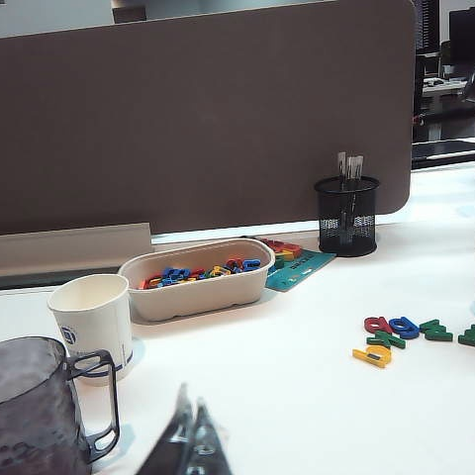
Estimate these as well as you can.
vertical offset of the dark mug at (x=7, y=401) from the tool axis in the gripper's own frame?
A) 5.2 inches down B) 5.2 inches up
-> A) 5.2 inches down
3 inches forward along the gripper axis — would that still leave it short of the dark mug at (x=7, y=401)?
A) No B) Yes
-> B) Yes
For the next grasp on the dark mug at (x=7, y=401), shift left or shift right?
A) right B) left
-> B) left
